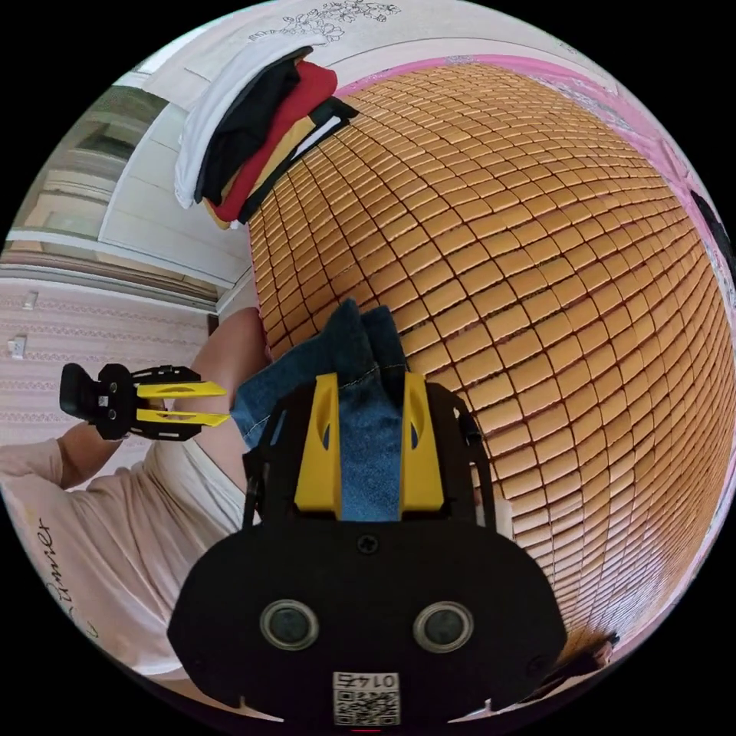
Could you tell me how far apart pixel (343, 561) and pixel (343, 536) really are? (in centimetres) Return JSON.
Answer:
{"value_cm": 0.7}
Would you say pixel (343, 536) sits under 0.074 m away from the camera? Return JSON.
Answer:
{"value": true}
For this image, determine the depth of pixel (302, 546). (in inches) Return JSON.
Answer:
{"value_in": 1.7}
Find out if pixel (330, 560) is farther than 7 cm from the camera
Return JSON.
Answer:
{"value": false}
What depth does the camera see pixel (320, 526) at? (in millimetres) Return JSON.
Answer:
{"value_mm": 47}
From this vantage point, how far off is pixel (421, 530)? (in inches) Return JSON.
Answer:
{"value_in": 1.8}
